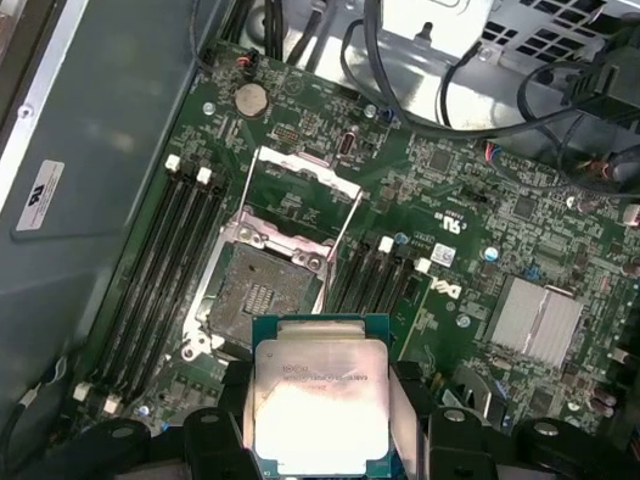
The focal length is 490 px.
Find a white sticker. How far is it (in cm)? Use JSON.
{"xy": [40, 196], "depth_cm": 19.4}
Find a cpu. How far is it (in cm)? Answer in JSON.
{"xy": [316, 400], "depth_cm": 15.6}
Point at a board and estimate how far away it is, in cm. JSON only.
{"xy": [493, 225], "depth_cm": 29.5}
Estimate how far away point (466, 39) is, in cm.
21.9
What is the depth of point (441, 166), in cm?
29.8
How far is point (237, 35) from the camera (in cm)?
31.9
